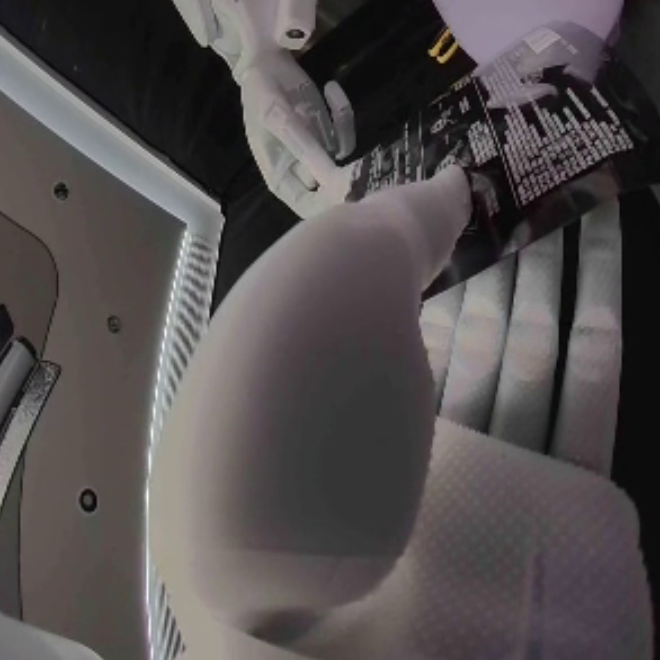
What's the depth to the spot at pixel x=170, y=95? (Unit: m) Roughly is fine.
1.19
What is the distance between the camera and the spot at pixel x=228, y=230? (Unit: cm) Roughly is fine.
163
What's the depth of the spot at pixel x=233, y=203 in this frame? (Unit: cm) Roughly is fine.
168
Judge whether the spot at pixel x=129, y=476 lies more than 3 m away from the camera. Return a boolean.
False
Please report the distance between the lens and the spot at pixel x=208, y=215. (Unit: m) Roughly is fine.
1.62
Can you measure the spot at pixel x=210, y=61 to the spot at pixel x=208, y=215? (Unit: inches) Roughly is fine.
27
